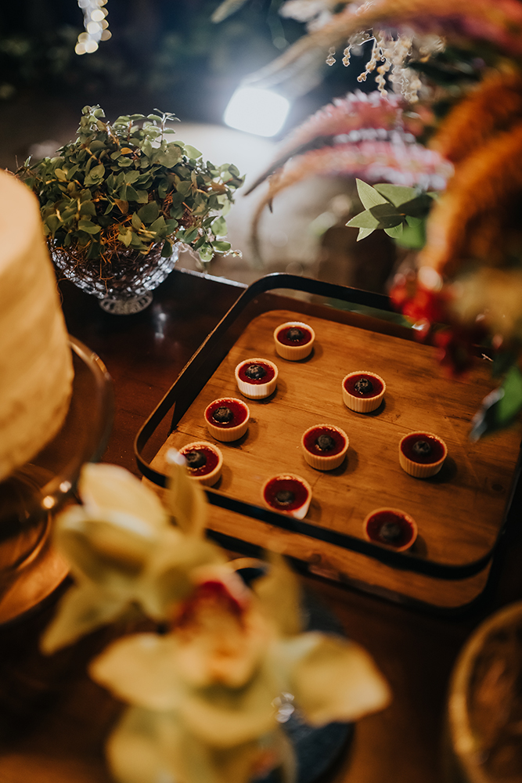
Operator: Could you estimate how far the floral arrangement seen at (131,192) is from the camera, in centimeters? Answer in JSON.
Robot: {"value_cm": 77.3}
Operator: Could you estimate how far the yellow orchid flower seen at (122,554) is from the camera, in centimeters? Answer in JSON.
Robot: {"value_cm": 45.8}
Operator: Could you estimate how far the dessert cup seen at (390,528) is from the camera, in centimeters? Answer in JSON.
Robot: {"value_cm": 66.4}
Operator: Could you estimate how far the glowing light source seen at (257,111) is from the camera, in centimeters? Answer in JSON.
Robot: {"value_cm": 167.5}
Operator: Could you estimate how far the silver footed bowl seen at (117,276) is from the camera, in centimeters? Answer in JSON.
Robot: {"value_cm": 81.2}
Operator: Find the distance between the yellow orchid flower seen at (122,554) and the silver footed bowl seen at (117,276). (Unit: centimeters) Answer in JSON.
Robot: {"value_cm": 41.1}
